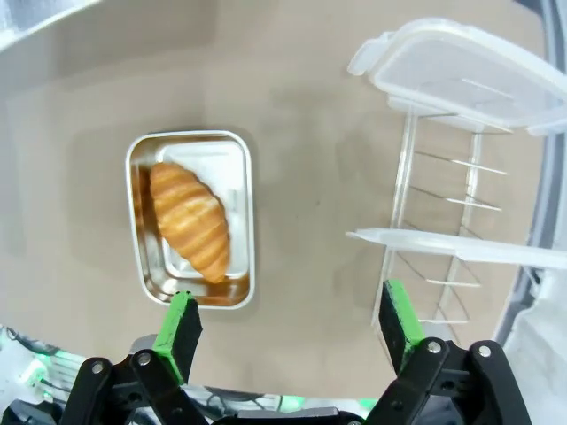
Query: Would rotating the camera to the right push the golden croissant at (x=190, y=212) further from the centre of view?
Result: yes
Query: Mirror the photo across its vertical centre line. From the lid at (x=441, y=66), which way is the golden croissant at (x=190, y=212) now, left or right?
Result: right
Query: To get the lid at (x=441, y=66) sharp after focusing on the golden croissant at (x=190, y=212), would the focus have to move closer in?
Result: yes
